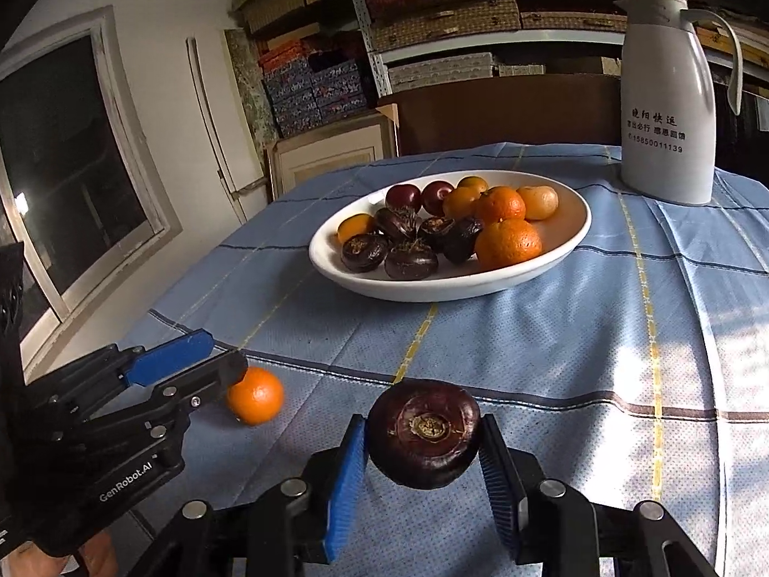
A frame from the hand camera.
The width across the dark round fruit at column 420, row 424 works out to 38 mm.
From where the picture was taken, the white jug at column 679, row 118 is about 247 mm away.
